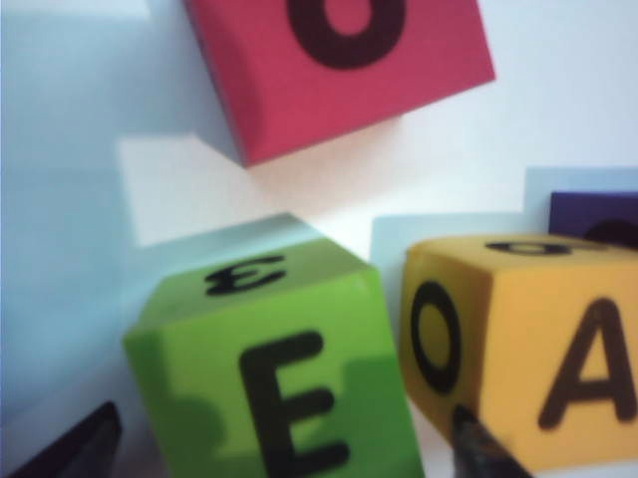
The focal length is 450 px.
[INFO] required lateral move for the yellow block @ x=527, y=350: Right.
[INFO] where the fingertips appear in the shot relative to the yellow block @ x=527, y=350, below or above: Below.
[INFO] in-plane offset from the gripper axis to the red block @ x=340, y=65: Right: 1.1 centimetres, then up: 6.7 centimetres.
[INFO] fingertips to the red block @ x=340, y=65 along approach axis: 2.2 centimetres.
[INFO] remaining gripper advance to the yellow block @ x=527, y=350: 1.1 centimetres.
